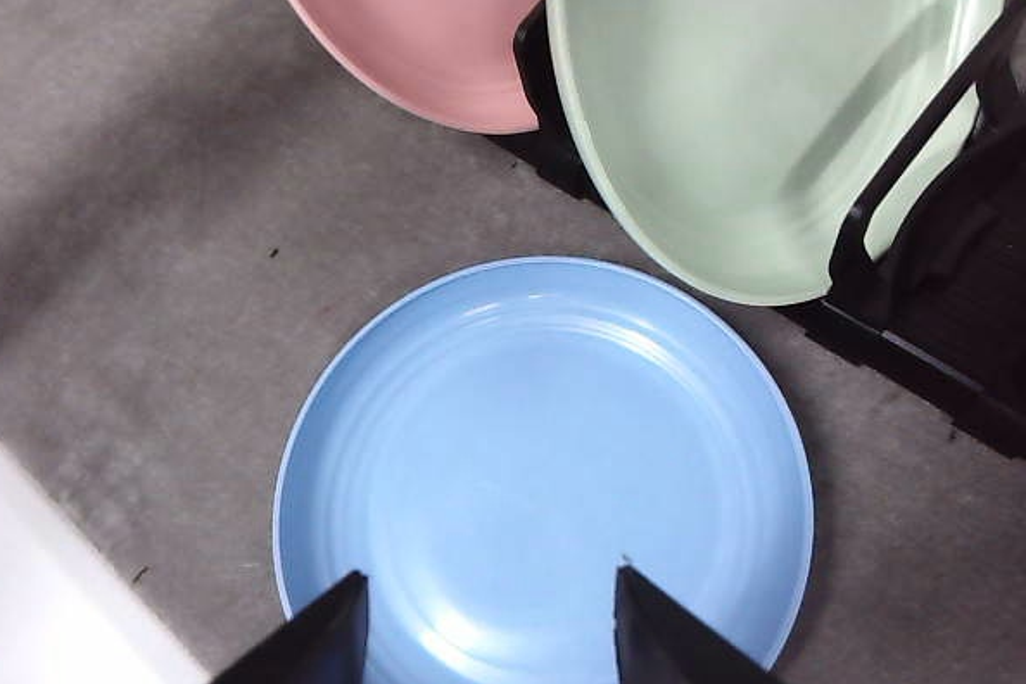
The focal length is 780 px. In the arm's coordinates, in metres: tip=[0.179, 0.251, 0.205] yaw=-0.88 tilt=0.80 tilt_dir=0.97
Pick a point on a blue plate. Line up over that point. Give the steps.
Blue plate: pixel (543, 517)
Spot straight below the gripper: (617, 671)
Gap right in the image ≈ -0.025 m
Gap up in the image ≈ 0.057 m
Image right, in the arm's axes = (cos(yaw), sin(yaw)) = (cos(-0.88), sin(-0.88)) = (0.637, -0.771)
Image up, in the arm's axes = (-sin(yaw), cos(yaw)) = (0.771, 0.637)
Move = gap right · image right + gap up · image up = -0.025 · (0.637, -0.771) + 0.057 · (0.771, 0.637) = (0.028, 0.056) m
Target = tip + move = (0.179, 0.251) + (0.028, 0.056) = (0.207, 0.307) m
Length of the move = √(0.028² + 0.056²) = 0.063 m
Already lined up (within 0.02 m)? 0.063 ≥ 0.02, so no
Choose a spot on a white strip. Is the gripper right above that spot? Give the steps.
White strip: pixel (16, 653)
Spot straight below the gripper: (617, 671)
Gap right in the image ≈ -0.255 m
Gap up in the image ≈ 0.008 m
Image right, in the arm's axes = (cos(yaw), sin(yaw)) = (cos(-0.88), sin(-0.88)) = (0.637, -0.771)
Image up, in the arm's axes = (-sin(yaw), cos(yaw)) = (0.771, 0.637)
Move = gap right · image right + gap up · image up = -0.255 · (0.637, -0.771) + 0.008 · (0.771, 0.637) = (-0.156, 0.202) m
Target = tip + move = (0.179, 0.251) + (-0.156, 0.202) = (0.023, 0.453) m
Length of the move = √((-0.156)² + 0.202²) = 0.255 m
Lined up (within 0.02 m)? 0.255 ≥ 0.02, so no
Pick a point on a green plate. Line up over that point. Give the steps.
Green plate: pixel (750, 137)
Spot straight below the gripper: (617, 671)
Gap right in the image ≈ 0.064 m
Gap up in the image ≈ 0.184 m
Image right, in the arm's axes = (cos(yaw), sin(yaw)) = (cos(-0.88), sin(-0.88)) = (0.637, -0.771)
Image up, in the arm's axes = (-sin(yaw), cos(yaw)) = (0.771, 0.637)
Move = gap right · image right + gap up · image up = 0.064 · (0.637, -0.771) + 0.184 · (0.771, 0.637) = (0.183, 0.068) m
Target = tip + move = (0.179, 0.251) + (0.183, 0.068) = (0.362, 0.319) m
Length of the move = √(0.183² + 0.068²) = 0.195 m
Already lined up (within 0.02 m)? 0.195 ≥ 0.02, so no
